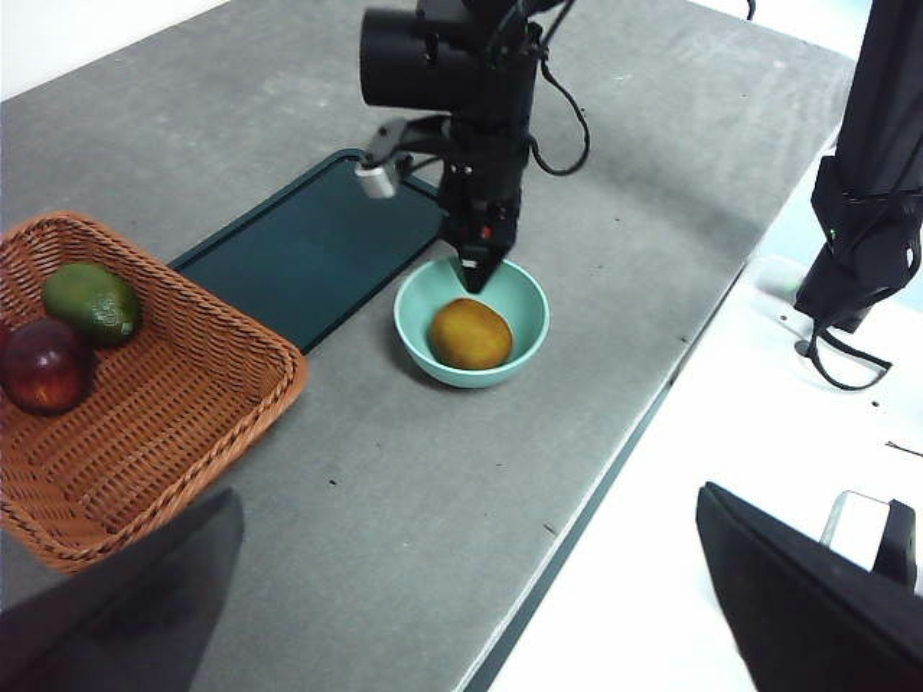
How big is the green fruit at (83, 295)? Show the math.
Physical size ≈ 7.5 cm
Edge pixels: (52, 274), (134, 330)
Size in pixels = √((134 - 52)² + (330 - 274)²) = 99 px
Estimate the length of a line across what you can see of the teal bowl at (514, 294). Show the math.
Physical size ≈ 11.9 cm
Edge pixels: (395, 322), (548, 322)
Size in pixels = 548 - 395 = 153 px
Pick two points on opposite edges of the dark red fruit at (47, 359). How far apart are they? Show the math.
Physical size ≈ 6.7 cm
Edge pixels: (47, 319), (47, 414)
Size in pixels = 414 - 319 = 95 px
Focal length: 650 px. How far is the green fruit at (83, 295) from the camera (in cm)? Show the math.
Distance = focal length × physical size / size in pixels = 650 × 7.5 / 99 = 49.2 cm
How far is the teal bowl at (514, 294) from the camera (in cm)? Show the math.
Distance = focal length × physical size / size in pixels = 650 × 11.9 / 153 = 50.6 cm
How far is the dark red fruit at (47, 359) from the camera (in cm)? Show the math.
Distance = focal length × physical size / size in pixels = 650 × 6.7 / 95 = 45.8 cm
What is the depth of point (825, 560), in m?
0.091
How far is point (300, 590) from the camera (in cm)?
42.5
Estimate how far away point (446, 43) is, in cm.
38.5
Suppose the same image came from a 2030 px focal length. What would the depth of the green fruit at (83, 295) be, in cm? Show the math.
Distance = focal length × physical size / size in pixels = 2030 × 7.5 / 99 = 153.8 cm
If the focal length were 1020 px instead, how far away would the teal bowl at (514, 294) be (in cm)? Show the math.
Distance = focal length × physical size / size in pixels = 1020 × 11.9 / 153 = 79.3 cm
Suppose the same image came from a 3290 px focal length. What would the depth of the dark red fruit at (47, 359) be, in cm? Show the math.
Distance = focal length × physical size / size in pixels = 3290 × 6.7 / 95 = 232.0 cm
